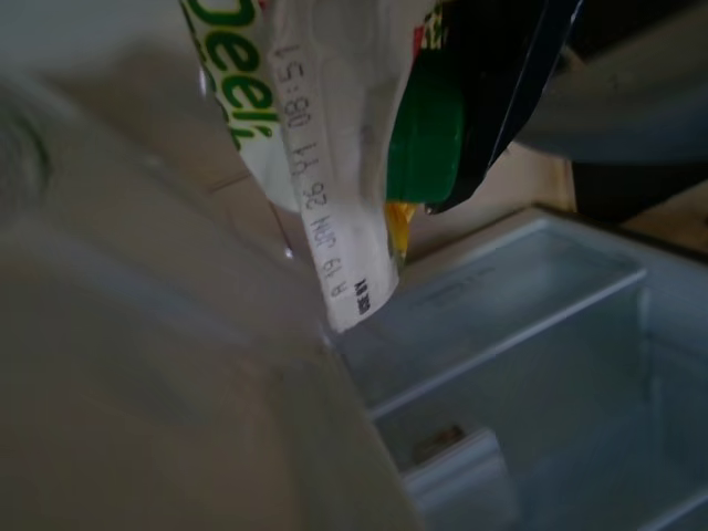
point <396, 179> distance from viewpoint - 78 mm
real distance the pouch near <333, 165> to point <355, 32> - 19 mm
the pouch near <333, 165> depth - 68 mm
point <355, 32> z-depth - 64 mm
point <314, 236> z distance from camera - 72 mm
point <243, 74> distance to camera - 70 mm
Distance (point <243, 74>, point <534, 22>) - 43 mm
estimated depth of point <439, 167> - 76 mm
